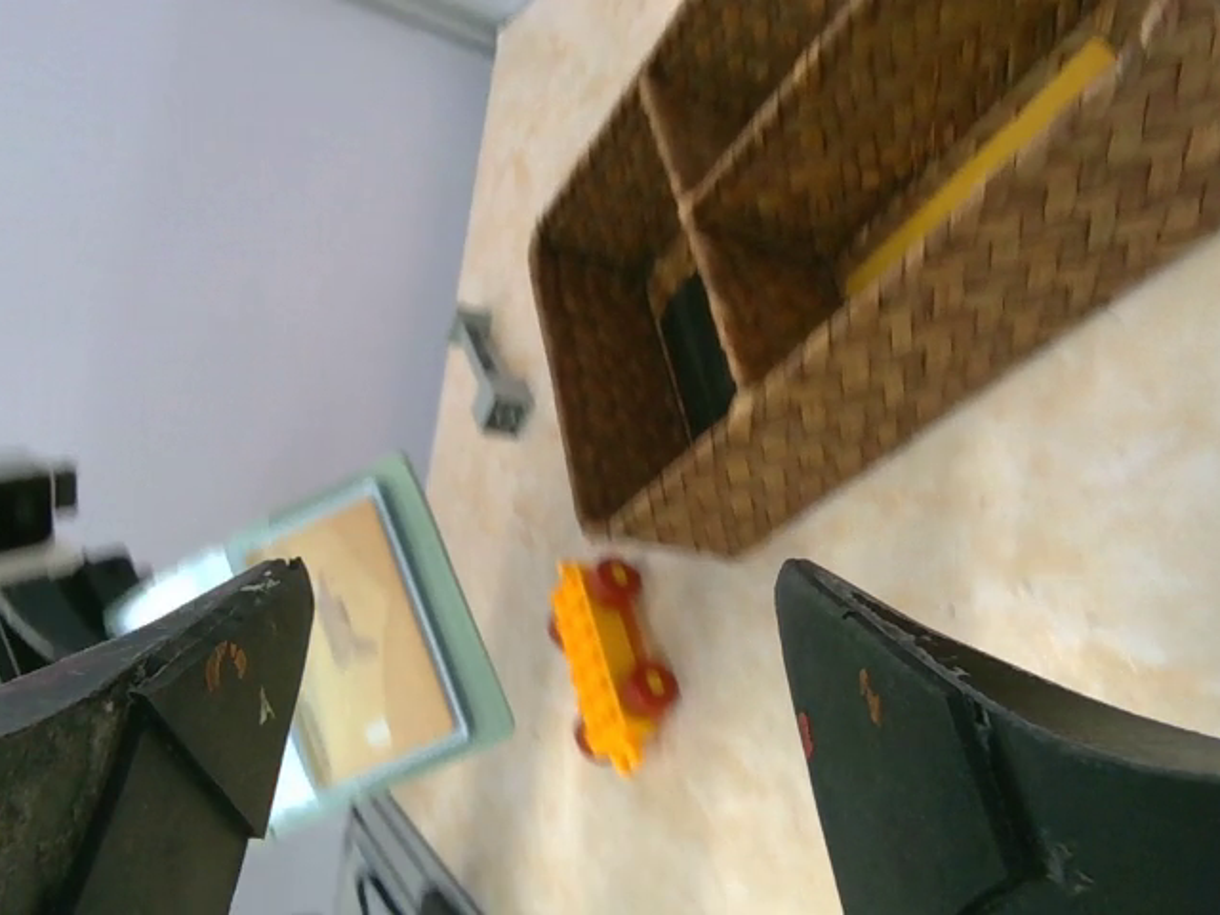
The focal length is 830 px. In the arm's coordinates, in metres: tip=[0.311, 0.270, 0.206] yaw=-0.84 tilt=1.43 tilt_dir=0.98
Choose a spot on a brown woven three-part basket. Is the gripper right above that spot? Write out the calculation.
Brown woven three-part basket: pixel (809, 109)
Where the gripper would land: (1113, 667)
Error right in the picture ≈ -0.013 m
Error up in the picture ≈ 0.189 m
Picture right, in the arm's axes = (cos(yaw), sin(yaw)) = (cos(-0.84), sin(-0.84)) = (0.667, -0.745)
Picture up, in the arm's axes = (-sin(yaw), cos(yaw)) = (0.745, 0.667)
Move = error right × picture right + error up × picture up = -0.013 × (0.667, -0.745) + 0.189 × (0.745, 0.667) = (0.132, 0.136) m
Target = tip + move = (0.311, 0.270) + (0.132, 0.136) = (0.443, 0.406) m
Distance to move = √(0.132² + 0.136²) = 0.190 m
Lined up (within 0.02 m)? 0.190 ≥ 0.02, so no
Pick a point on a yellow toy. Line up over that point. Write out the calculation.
Yellow toy: pixel (622, 681)
Where the gripper would land: (1113, 667)
Error right in the picture ≈ -0.218 m
Error up in the picture ≈ 0.025 m
Picture right, in the arm's axes = (cos(yaw), sin(yaw)) = (cos(-0.84), sin(-0.84)) = (0.667, -0.745)
Picture up, in the arm's axes = (-sin(yaw), cos(yaw)) = (0.745, 0.667)
Move = error right × picture right + error up × picture up = -0.218 × (0.667, -0.745) + 0.025 × (0.745, 0.667) = (-0.127, 0.179) m
Target = tip + move = (0.311, 0.270) + (-0.127, 0.179) = (0.184, 0.449) m
Distance to move = √((-0.127)² + 0.179²) = 0.219 m
Lined up already (within 0.02 m)? 0.219 ≥ 0.02, so no
